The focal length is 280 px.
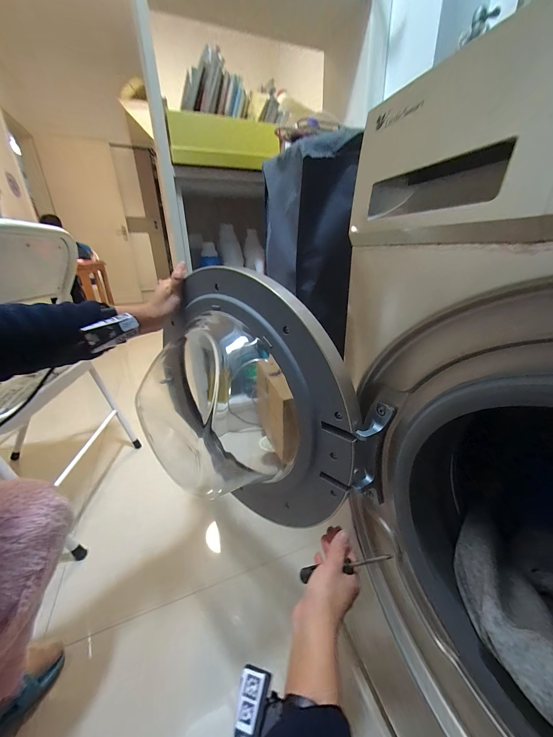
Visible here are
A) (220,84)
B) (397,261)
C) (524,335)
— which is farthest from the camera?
(220,84)

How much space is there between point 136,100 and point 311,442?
255.6 centimetres

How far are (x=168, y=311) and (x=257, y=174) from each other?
0.548 metres

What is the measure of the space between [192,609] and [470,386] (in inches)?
27.48

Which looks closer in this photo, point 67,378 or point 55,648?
point 55,648

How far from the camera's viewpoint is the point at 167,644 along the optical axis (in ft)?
1.776

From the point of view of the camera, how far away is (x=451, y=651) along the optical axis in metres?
0.307

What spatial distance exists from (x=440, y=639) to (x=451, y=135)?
524 millimetres

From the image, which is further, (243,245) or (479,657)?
(243,245)

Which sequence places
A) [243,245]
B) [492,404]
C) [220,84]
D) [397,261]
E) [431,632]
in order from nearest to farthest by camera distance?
[492,404] → [397,261] → [431,632] → [220,84] → [243,245]

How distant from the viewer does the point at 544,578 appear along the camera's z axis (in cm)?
31.4

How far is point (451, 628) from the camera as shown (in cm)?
31.7

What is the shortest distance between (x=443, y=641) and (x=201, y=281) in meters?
0.552

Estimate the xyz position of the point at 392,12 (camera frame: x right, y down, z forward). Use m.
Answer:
(0.322, -0.985, 0.763)

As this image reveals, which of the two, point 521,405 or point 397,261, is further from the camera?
point 397,261

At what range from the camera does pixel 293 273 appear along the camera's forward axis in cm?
66.7

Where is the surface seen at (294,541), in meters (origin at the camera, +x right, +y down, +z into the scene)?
(0.042, 0.413, 0.659)

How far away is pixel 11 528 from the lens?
0.332 meters

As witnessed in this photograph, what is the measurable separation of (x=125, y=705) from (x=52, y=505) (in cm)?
41.1

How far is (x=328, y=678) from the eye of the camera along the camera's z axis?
0.259 m

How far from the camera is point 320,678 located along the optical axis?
0.260 metres

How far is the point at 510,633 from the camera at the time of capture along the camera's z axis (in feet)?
0.829

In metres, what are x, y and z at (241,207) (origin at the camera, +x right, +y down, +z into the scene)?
(-0.111, -0.516, 0.883)
